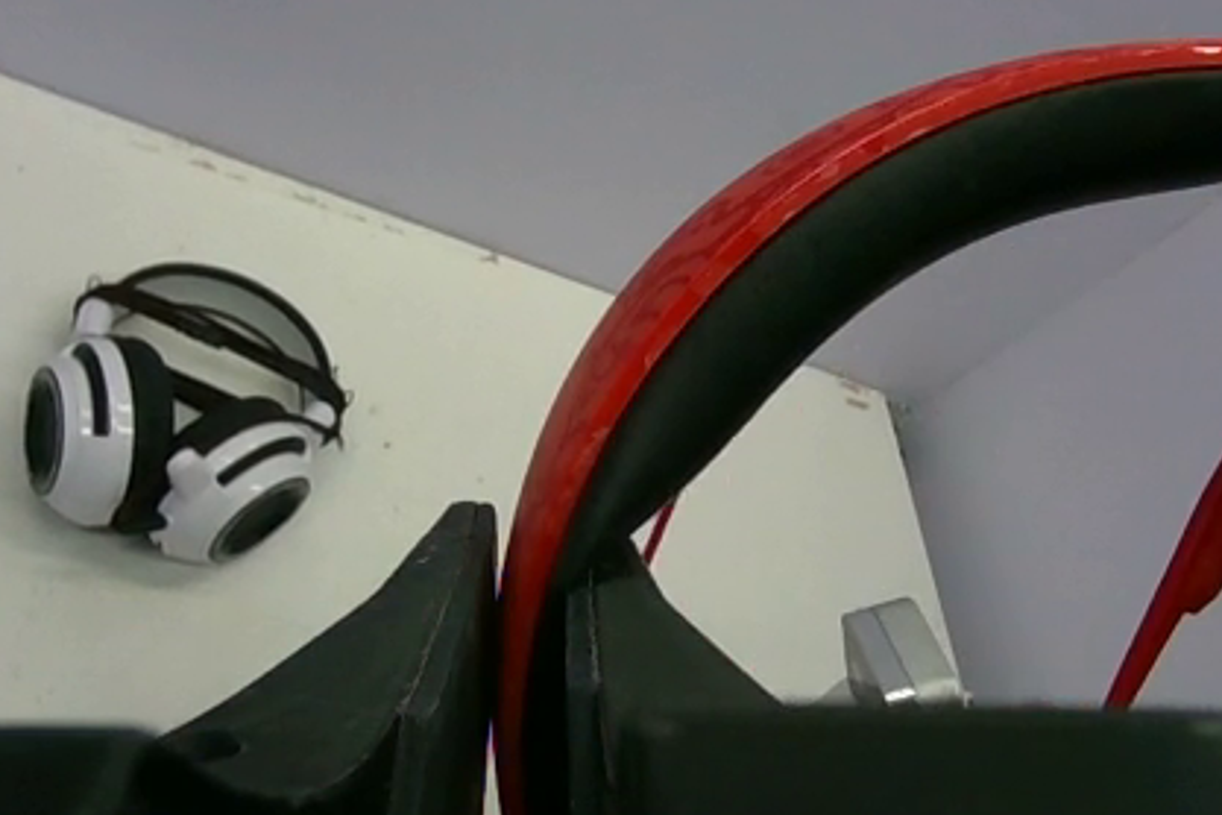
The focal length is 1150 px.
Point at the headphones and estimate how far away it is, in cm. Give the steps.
Pixel: (212, 485)
Edge pixels: (66, 348), (310, 482)
Apparent size = sqrt((310 - 66)**2 + (482 - 348)**2) = 278 px
True size ~ 13.9 cm
Distance from the camera = focal length * true size / apparent size = 1150 * 13.9 / 278 = 57.5 cm
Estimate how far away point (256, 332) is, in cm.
71.3
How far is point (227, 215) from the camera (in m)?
0.780
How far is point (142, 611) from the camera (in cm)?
60.8
